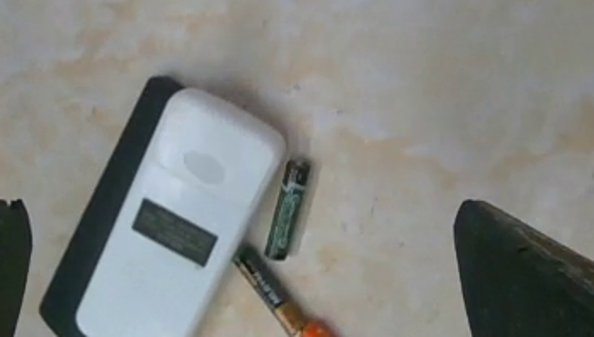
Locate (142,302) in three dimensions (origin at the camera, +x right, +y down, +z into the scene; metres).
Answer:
(-0.070, 0.060, 0.335)

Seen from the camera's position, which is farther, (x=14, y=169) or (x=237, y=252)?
(x=14, y=169)

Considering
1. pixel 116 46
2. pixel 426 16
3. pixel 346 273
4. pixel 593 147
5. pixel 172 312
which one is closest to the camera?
pixel 593 147

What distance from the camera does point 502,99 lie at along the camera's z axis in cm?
27.0

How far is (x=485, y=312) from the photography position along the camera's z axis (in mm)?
134

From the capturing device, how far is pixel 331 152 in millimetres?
307

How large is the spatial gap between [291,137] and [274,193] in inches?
1.03

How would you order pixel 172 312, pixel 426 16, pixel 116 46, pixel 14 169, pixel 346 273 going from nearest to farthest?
1. pixel 426 16
2. pixel 346 273
3. pixel 172 312
4. pixel 116 46
5. pixel 14 169

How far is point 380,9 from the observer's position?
288mm

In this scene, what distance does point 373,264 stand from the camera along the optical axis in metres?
0.303

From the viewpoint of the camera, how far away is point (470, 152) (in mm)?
278

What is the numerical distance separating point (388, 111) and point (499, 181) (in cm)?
5.0

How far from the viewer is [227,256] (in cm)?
32.2

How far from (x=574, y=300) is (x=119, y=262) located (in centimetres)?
26.3

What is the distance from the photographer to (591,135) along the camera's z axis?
0.845 feet

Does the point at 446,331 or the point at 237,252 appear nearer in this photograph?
the point at 446,331

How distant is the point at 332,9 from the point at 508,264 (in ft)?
0.635

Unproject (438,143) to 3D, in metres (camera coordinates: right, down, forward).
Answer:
(0.053, -0.010, 0.284)

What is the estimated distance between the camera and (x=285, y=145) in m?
0.316

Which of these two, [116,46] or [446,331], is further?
[116,46]

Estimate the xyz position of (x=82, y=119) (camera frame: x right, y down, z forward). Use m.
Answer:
(-0.111, -0.025, 0.373)

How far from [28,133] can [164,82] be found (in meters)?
0.108

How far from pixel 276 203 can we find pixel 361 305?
0.056m
